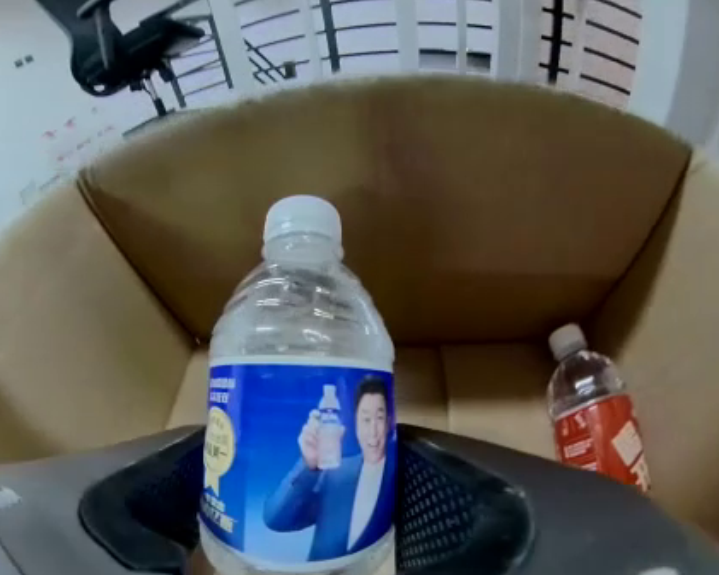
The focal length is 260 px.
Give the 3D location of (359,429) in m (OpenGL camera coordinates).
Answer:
(0.001, -0.036, -0.061)

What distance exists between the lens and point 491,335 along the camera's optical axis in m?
0.224

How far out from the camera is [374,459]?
62 millimetres

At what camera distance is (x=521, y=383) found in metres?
0.207

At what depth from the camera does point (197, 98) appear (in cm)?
172.5

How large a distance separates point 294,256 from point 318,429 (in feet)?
0.170

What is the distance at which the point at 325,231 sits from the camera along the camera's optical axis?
8.8 cm

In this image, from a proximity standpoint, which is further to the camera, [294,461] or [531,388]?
[531,388]

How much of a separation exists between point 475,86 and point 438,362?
20.1cm

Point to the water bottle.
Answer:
[301,432]

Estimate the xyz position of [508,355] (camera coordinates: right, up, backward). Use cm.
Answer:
(13.6, -5.9, -22.2)

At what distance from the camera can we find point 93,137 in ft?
5.069

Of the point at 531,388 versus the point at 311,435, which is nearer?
the point at 311,435

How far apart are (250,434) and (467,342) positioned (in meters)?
0.217

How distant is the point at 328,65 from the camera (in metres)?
1.432

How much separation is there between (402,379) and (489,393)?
76mm

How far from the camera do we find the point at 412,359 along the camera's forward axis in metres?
0.230
